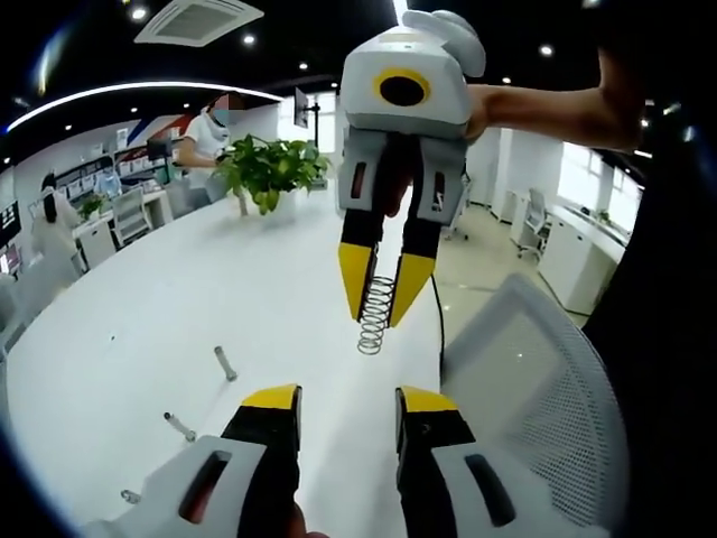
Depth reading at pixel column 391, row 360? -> The range from the camera to pixel column 391, row 360 is 32.0 cm.
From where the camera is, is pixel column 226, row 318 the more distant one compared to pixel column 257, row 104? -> no
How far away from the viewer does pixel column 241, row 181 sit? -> The photo places pixel column 241, row 181 at a depth of 66.8 cm.
